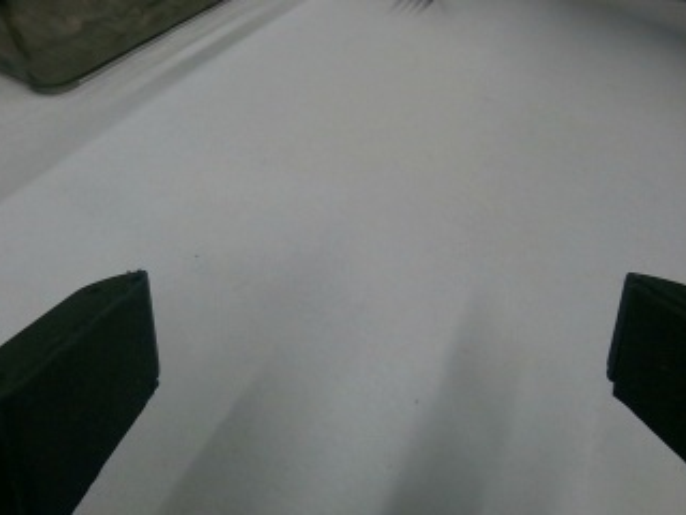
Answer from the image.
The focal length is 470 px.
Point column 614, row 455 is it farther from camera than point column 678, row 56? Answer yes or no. no
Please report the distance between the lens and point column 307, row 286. About 15.1 cm.
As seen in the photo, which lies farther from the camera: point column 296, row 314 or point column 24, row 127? That's point column 24, row 127.
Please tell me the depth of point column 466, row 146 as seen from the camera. It's 20.7 cm away.
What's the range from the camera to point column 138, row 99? Somewhere near 19.7 cm.
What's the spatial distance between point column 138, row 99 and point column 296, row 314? approx 12.4 cm
